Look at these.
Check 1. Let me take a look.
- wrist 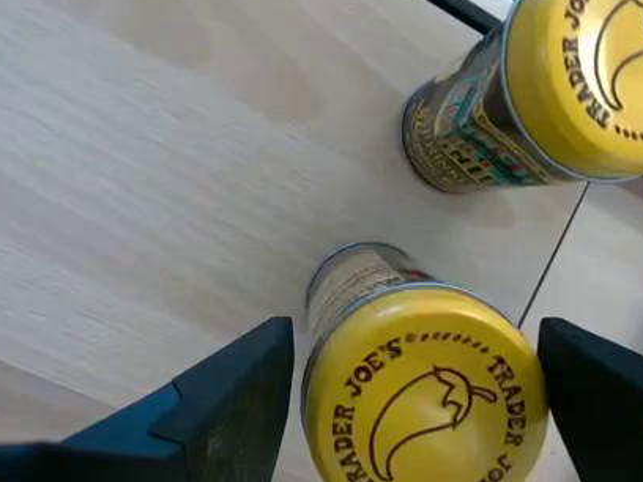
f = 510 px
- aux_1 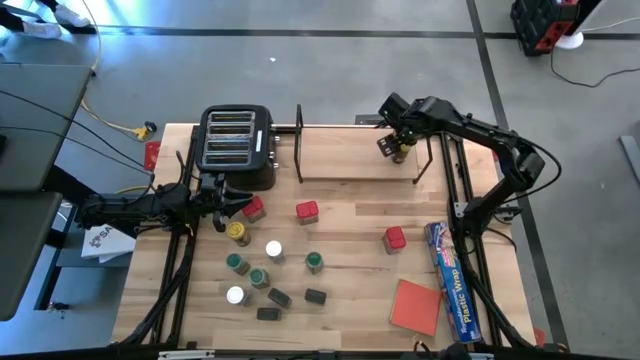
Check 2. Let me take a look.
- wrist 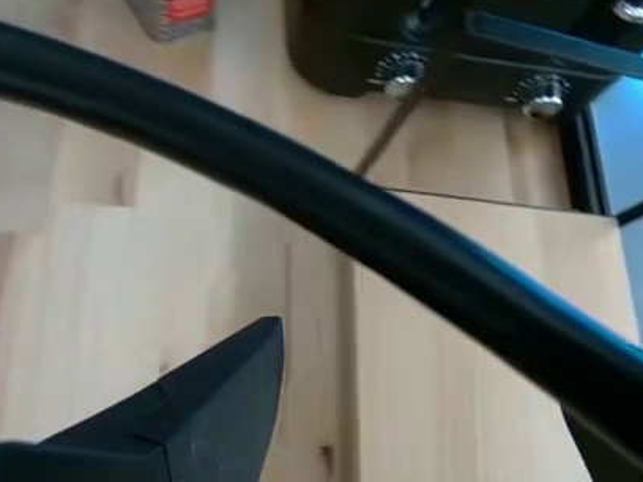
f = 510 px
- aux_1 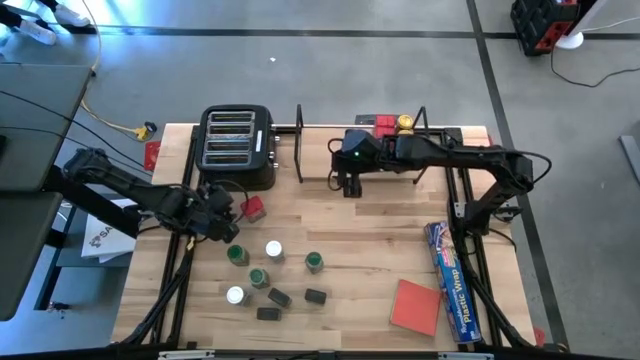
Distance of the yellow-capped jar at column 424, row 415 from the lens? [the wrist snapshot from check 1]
Around 87 mm
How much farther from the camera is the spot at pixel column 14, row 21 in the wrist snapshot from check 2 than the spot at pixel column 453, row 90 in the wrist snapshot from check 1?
174 mm
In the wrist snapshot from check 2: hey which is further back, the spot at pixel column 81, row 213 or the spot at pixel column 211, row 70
The spot at pixel column 211, row 70
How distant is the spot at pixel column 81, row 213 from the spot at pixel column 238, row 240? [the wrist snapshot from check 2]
Around 88 mm
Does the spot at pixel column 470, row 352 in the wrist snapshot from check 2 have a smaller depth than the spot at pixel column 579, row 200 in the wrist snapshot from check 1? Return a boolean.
False
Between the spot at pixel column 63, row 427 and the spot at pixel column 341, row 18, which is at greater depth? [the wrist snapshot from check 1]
The spot at pixel column 63, row 427
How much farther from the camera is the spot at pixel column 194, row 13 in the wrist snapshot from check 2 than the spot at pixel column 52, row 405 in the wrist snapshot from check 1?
86 mm
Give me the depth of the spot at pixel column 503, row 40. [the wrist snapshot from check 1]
Around 108 mm
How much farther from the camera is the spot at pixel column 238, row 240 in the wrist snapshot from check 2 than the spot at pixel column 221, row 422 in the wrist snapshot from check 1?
250 mm
